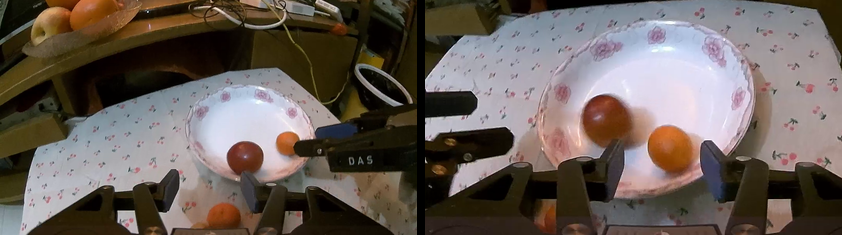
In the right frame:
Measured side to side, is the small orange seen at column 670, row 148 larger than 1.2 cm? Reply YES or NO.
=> YES
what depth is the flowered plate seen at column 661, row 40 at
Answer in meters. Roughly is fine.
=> Approximately 0.29 m
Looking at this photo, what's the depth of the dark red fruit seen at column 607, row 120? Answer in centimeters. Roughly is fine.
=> Approximately 21 cm
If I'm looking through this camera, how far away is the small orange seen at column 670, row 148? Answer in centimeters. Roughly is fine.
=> Approximately 19 cm
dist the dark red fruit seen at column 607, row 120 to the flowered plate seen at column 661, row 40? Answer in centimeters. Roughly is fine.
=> Approximately 11 cm
